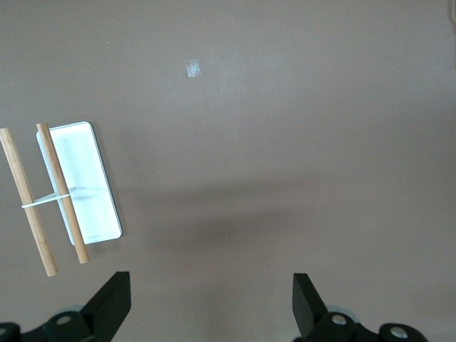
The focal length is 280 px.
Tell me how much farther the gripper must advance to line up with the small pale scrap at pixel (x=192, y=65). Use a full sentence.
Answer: Looking down the gripper's axis, the fingertips are behind the small pale scrap at pixel (x=192, y=65) by 37.0 centimetres.
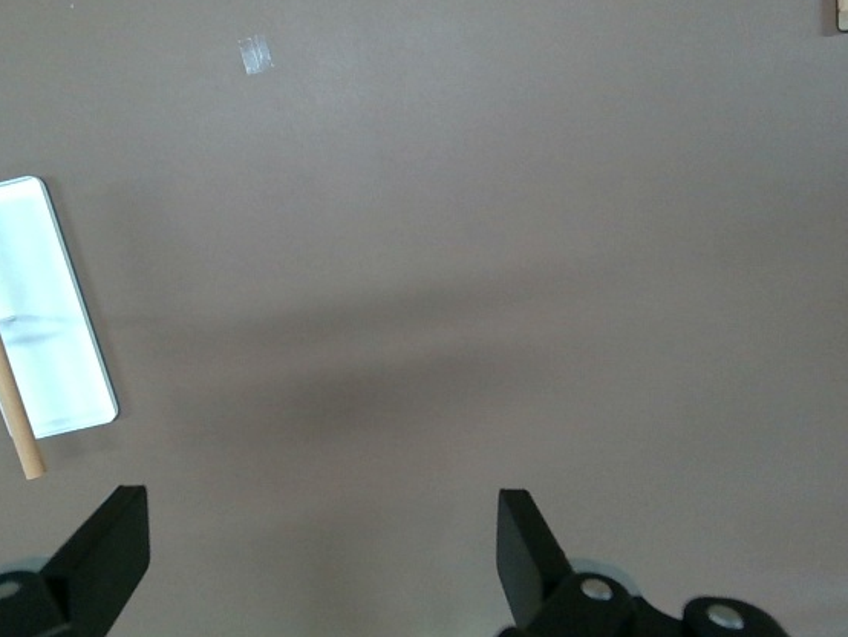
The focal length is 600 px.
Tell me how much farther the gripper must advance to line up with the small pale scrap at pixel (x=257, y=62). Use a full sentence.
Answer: Looking down the gripper's axis, the fingertips are behind the small pale scrap at pixel (x=257, y=62) by 37.3 centimetres.
